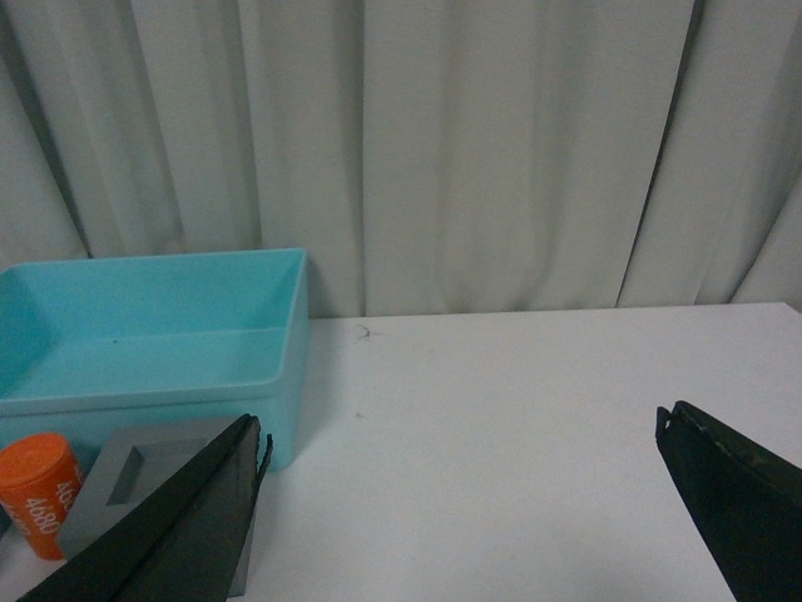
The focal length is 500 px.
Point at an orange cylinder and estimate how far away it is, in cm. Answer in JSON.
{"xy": [40, 470], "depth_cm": 32.0}
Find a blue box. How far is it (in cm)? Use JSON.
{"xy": [127, 341], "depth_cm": 57.9}
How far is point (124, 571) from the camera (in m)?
0.062
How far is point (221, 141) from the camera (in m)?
0.498
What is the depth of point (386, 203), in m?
0.533
